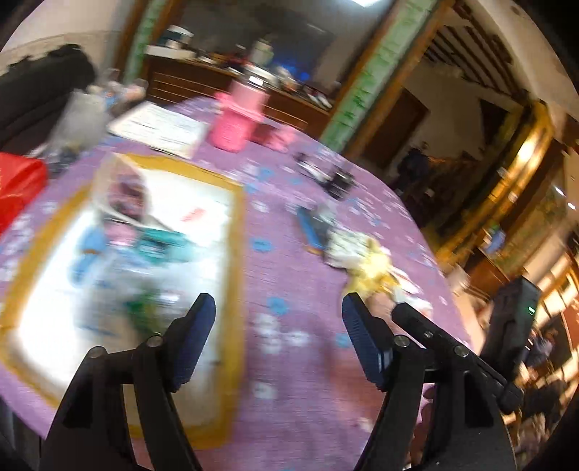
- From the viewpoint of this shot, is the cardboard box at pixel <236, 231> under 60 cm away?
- Yes.
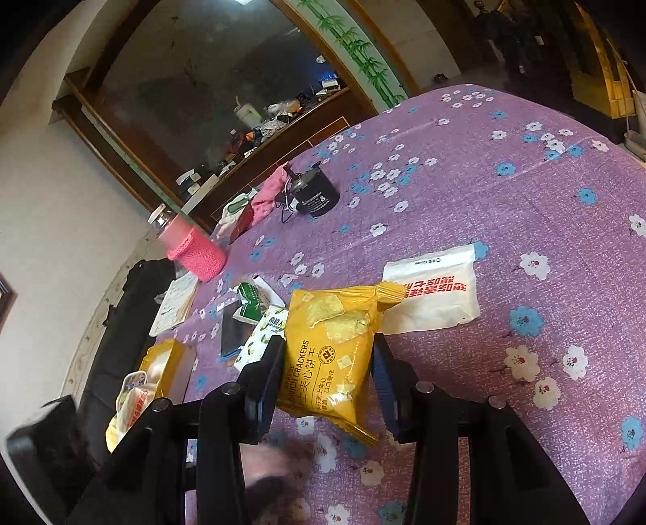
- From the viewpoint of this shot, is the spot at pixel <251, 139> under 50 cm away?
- No.
